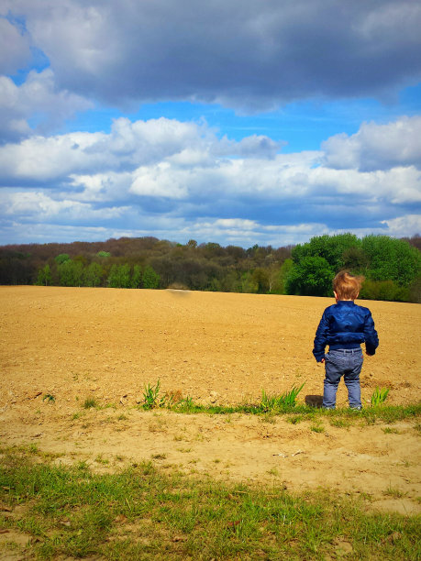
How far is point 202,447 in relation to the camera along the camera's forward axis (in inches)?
202

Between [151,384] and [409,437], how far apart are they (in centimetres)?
492

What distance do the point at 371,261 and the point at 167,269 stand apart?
24846 millimetres

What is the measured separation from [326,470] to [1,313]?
1734 cm

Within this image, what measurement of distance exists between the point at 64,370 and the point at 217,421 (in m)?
4.61

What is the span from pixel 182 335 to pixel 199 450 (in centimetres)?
917

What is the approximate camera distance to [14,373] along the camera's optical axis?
8.95m

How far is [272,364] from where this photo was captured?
10570mm

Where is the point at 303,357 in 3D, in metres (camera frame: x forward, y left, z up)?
(11.44, -2.54, -2.13)

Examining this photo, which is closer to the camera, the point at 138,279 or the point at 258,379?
the point at 258,379

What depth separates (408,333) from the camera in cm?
1689

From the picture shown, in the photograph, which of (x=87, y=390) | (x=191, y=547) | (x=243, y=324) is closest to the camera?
(x=191, y=547)

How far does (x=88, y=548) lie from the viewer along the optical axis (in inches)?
119

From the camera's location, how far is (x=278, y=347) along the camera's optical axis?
12.7 metres

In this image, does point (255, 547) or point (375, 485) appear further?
point (375, 485)

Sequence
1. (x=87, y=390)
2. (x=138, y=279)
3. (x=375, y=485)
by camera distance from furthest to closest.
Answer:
(x=138, y=279) > (x=87, y=390) > (x=375, y=485)

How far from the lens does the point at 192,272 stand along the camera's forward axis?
161ft

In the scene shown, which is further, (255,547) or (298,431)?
(298,431)

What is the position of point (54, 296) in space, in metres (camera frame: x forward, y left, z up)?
(26.36, 9.86, -1.02)

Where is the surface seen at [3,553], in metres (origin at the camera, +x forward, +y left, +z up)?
(3.01, 1.50, -1.97)

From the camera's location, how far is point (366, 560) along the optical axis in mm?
2893

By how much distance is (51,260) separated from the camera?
46.2 meters

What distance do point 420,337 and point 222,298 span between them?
18.0m
